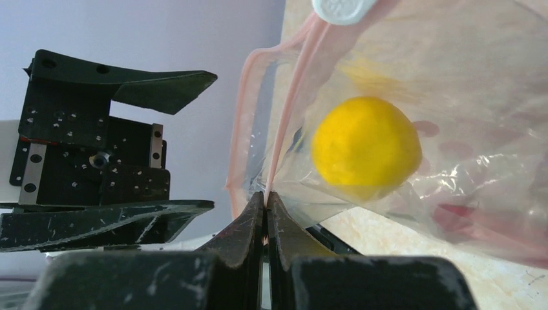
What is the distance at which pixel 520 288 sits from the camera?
27.5 centimetres

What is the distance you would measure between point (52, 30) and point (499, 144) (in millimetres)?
799

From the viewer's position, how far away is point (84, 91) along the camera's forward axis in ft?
0.65

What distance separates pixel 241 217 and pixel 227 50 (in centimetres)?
72.4

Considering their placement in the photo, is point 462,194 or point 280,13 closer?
point 462,194

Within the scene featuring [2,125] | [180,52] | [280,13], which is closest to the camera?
[2,125]

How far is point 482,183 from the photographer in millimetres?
283

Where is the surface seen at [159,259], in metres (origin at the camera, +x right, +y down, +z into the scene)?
(-0.014, 0.012, 0.033)

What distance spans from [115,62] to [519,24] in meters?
0.72

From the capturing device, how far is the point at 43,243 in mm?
160

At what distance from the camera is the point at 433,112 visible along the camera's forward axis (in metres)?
0.30

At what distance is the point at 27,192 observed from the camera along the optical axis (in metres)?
0.18

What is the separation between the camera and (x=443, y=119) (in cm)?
30.3

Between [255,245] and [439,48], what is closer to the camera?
[255,245]

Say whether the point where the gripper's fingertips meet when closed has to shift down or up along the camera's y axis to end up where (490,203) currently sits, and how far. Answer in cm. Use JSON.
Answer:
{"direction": "down", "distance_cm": 2.6}

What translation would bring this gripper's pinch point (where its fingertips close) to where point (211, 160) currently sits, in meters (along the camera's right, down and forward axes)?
(-0.175, -0.010, 0.650)

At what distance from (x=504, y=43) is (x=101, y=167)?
384 millimetres

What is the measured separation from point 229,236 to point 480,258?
340mm

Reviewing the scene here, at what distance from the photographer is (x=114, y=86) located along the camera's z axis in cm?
19.4

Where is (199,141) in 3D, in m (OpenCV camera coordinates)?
(-0.207, -0.042, 0.772)

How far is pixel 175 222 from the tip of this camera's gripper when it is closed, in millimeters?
92

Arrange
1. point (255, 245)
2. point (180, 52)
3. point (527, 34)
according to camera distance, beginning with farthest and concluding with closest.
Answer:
point (180, 52) → point (527, 34) → point (255, 245)

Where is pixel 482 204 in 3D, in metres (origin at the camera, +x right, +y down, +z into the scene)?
(0.213, 0.049, 0.283)

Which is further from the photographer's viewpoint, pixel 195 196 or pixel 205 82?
pixel 195 196

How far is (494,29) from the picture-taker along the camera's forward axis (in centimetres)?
27.7

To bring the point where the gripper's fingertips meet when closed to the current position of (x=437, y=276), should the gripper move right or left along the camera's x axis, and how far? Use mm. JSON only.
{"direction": "right", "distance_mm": 23}

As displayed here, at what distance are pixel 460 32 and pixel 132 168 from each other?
344 mm
